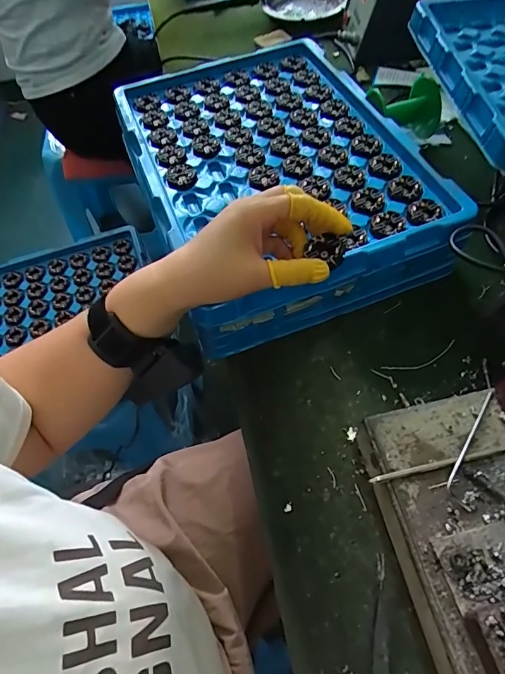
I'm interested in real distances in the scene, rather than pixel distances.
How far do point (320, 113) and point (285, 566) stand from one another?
1.520ft

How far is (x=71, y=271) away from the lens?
2.338 ft

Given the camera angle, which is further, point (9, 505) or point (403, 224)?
point (403, 224)

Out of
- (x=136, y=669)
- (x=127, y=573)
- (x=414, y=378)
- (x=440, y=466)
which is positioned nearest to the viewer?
(x=136, y=669)

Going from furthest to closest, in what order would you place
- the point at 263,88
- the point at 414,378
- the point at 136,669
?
1. the point at 263,88
2. the point at 414,378
3. the point at 136,669

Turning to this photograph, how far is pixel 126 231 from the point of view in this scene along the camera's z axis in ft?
2.43

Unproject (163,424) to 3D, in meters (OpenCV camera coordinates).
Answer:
(-0.185, 0.182, 0.864)

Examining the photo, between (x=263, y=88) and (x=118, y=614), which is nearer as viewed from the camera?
(x=118, y=614)

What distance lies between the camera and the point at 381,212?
0.39 metres

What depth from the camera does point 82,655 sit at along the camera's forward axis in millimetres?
199

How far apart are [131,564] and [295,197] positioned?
0.866 ft

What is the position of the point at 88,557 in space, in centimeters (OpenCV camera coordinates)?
(-9.0, 12.1, 22.9)

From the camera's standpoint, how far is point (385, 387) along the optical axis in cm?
36.9

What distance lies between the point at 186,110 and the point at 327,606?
51.8 cm

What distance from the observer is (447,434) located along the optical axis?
0.970 feet

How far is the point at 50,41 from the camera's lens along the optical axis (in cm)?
80.5

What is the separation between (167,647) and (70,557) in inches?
3.06

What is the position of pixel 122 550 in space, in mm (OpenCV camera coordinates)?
(-78, 128, 250)

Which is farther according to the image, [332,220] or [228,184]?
[228,184]

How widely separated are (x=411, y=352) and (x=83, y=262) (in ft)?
1.87

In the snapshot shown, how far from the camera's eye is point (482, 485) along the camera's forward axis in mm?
275

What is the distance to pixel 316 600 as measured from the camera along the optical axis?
0.955 ft
